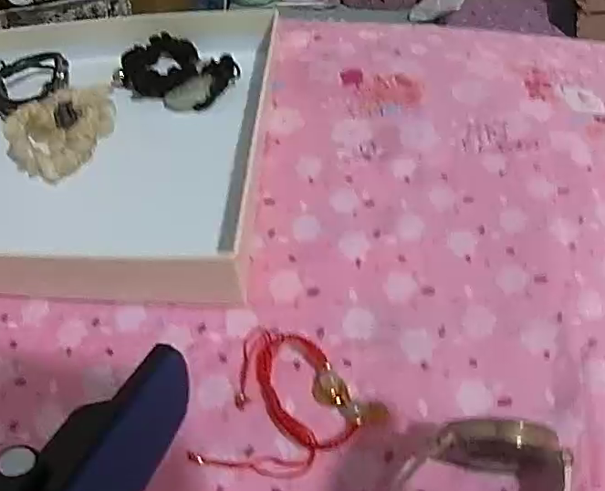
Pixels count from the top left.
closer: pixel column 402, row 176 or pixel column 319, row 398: pixel column 319, row 398
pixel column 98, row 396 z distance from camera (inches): 9.0
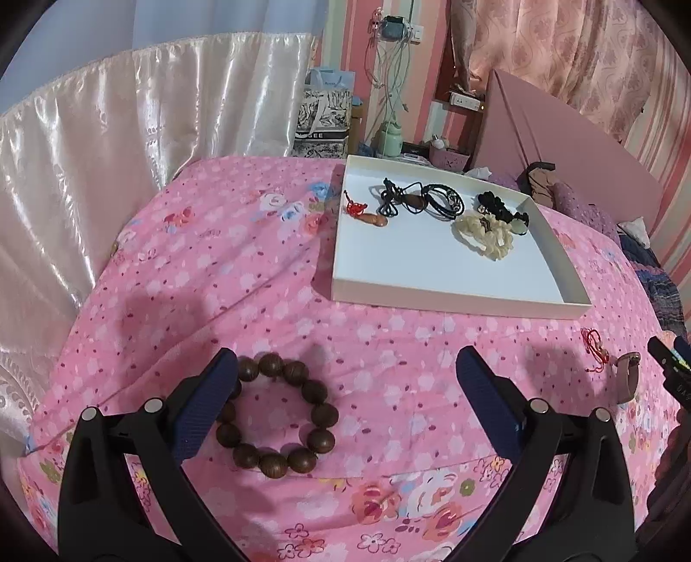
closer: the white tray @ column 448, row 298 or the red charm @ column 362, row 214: white tray
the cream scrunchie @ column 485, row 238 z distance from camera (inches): 12.2
